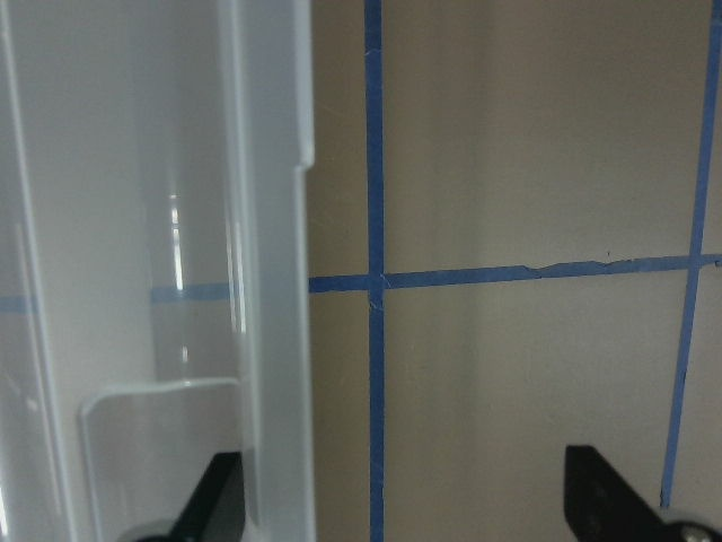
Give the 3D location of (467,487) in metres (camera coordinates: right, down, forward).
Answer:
(0.075, 0.156, 0.378)

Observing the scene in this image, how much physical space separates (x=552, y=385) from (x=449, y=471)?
0.313ft

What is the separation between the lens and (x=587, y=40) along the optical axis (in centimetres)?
32.9

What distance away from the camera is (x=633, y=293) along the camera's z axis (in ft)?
1.228

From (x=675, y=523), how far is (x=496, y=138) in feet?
0.860

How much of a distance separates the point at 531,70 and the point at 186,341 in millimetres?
269

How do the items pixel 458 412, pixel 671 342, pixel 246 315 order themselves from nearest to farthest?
1. pixel 246 315
2. pixel 458 412
3. pixel 671 342

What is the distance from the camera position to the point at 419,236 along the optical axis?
332 millimetres

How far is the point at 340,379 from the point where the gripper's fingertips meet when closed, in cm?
18.3

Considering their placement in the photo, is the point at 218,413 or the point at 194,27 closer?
the point at 194,27

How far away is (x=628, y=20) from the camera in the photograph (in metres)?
0.332

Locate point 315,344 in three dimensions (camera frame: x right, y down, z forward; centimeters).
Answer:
(-3.0, 4.7, 33.2)

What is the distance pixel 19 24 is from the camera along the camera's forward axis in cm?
26.3

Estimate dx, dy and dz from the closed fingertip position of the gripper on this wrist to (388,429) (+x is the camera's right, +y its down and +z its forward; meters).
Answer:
(0.005, 0.050, 0.195)

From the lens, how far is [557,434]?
1.264 feet

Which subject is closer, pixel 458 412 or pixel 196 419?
pixel 196 419

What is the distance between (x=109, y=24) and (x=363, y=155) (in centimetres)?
15.1

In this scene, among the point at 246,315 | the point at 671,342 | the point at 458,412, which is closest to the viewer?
the point at 246,315

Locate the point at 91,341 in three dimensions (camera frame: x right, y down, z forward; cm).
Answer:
(-15.7, 4.1, 30.3)

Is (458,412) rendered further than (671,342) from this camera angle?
No

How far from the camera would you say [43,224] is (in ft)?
0.934

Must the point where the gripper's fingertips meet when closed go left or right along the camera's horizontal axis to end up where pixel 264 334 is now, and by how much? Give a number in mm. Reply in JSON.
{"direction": "left", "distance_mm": 73}

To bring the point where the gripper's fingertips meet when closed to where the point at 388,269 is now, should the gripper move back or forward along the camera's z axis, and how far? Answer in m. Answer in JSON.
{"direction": "forward", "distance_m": 0.172}

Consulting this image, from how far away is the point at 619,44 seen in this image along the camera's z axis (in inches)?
13.16

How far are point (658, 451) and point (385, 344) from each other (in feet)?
0.803

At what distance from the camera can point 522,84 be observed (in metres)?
0.326

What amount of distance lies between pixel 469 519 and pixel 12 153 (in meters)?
0.375
